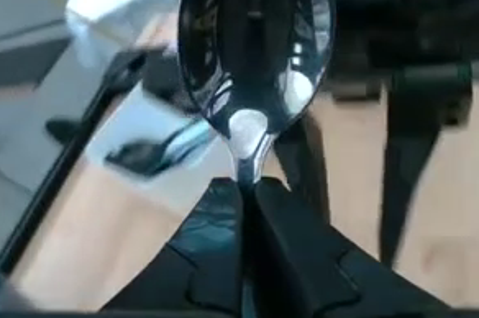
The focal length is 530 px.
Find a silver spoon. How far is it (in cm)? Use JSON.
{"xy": [256, 17], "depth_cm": 11.4}
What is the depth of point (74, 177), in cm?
70.1
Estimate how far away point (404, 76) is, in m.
0.21
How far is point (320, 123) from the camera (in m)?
0.53
